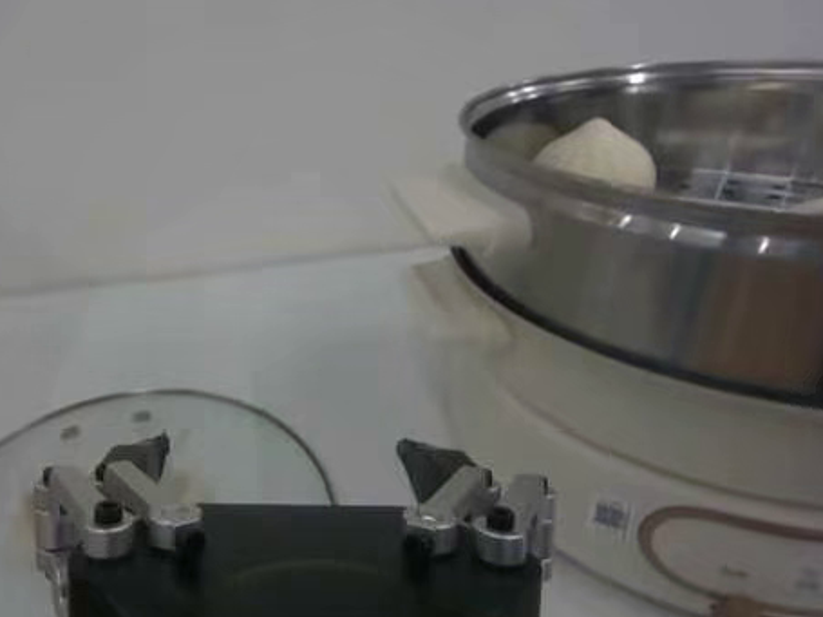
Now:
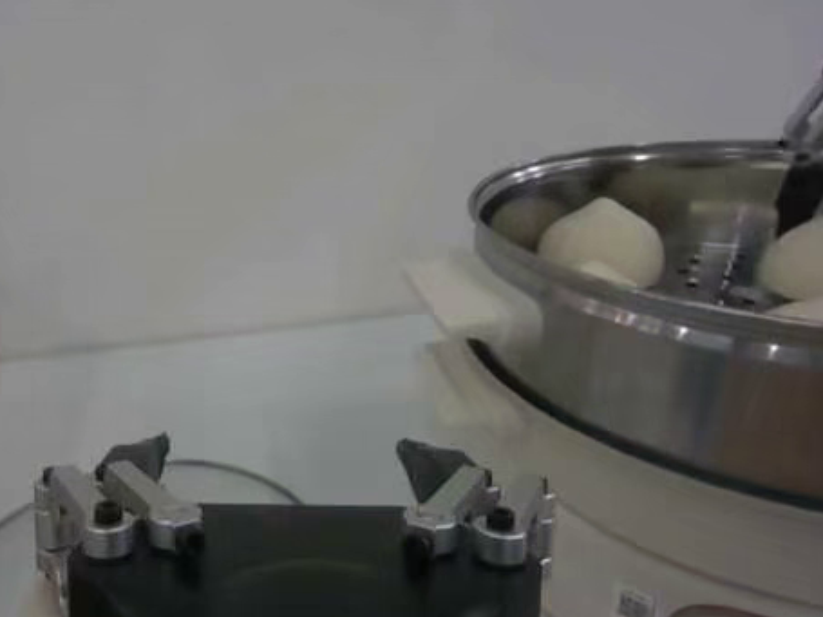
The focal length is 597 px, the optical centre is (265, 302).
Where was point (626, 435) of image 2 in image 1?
[612, 340]
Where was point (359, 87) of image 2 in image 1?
[350, 13]
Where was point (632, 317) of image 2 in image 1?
[624, 219]
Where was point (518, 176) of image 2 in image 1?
[512, 96]
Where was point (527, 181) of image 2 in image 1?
[521, 102]
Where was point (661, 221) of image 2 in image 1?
[653, 145]
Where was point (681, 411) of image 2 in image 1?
[668, 312]
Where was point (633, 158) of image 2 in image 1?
[629, 79]
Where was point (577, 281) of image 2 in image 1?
[569, 184]
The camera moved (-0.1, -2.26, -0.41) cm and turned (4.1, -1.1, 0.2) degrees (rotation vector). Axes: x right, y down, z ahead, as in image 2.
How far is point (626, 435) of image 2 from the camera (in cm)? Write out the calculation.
In image 1: (612, 340)
Lens distortion: small
With the camera's turn undone = (612, 340) rotated by (-4.1, 1.1, -0.2) degrees = (630, 383)
Parallax in y = 383 - 435 = -52 px
Pixels from centre = 383 - 302 = 81 px
Depth = (focal length × move down - pixels from centre × move ahead) / parallax = (597 × (-2.26) - 81 × (-0.41)) / (-52) = (-1349.22 - (-33.21)) / (-52) = -1316.01 / (-52) = 25.3 cm
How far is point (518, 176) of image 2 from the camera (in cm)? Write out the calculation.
In image 1: (512, 96)
Lens distortion: small
With the camera's turn undone = (512, 96) rotated by (-4.1, 1.1, -0.2) degrees = (519, 140)
Parallax in y = 140 - 176 = -36 px
Pixels from centre = 140 - 302 = -162 px
Depth = (focal length × move down - pixels from centre × move ahead) / parallax = (597 × (-2.26) - (-162) × (-0.41)) / (-36) = (-1349.22 - 66.42) / (-36) = -1415.64 / (-36) = 39.3 cm
